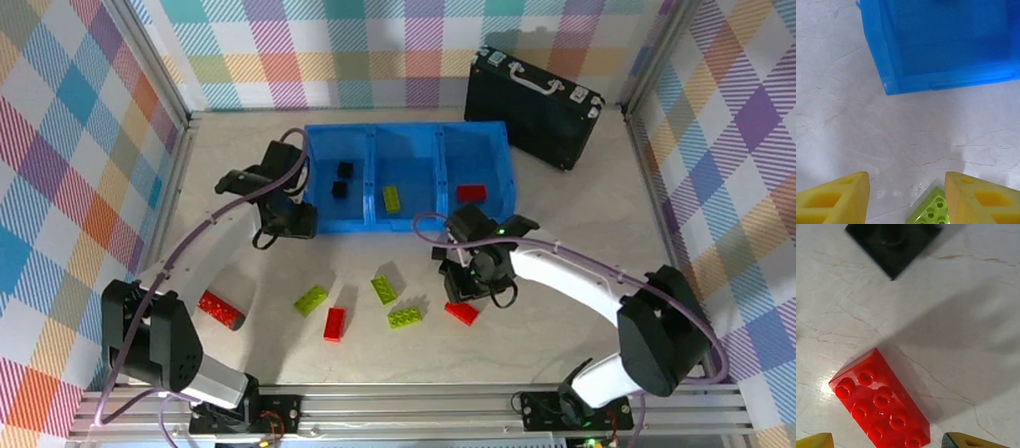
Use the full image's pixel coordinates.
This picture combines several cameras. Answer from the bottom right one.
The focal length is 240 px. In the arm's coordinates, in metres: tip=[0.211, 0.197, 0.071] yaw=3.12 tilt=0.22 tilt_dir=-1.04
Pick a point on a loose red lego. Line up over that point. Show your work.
Loose red lego: at (882, 413)
Going straight down, the gripper lands at: (896, 399)
Error right in the picture ≈ -0.009 m
Error up in the picture ≈ -0.009 m
Picture right, in the arm's axes = (cos(yaw), sin(yaw)) = (cos(3.12), sin(3.12)) = (-1.000, 0.022)
Picture up, in the arm's axes = (-sin(yaw), cos(yaw)) = (-0.022, -1.000)
Move = error right × picture right + error up × picture up = -0.009 × (-1.000, 0.022) + (-0.009) × (-0.022, -1.000) = (0.009, 0.009) m
New position = tip + move = (0.211, 0.197) + (0.009, 0.009) = (0.220, 0.206) m
Distance to move = √(0.009² + 0.009²) = 0.013 m
Lined up before moving (within 0.02 m)? 0.013 < 0.02, so yes
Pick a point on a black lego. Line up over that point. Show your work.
Black lego: at (892, 236)
Going straight down, the gripper lands at: (896, 399)
Error right in the picture ≈ -0.002 m
Error up in the picture ≈ 0.082 m
Picture right, in the arm's axes = (cos(yaw), sin(yaw)) = (cos(3.12), sin(3.12)) = (-1.000, 0.022)
Picture up, in the arm's axes = (-sin(yaw), cos(yaw)) = (-0.022, -1.000)
Move = error right × picture right + error up × picture up = -0.002 × (-1.000, 0.022) + 0.082 × (-0.022, -1.000) = (0.000, -0.082) m
New position = tip + move = (0.211, 0.197) + (0.000, -0.082) = (0.211, 0.115) m
Distance to move = √(0.000² + (-0.082)²) = 0.082 m
Lined up before moving (within 0.02 m)? 0.082 ≥ 0.02, so no
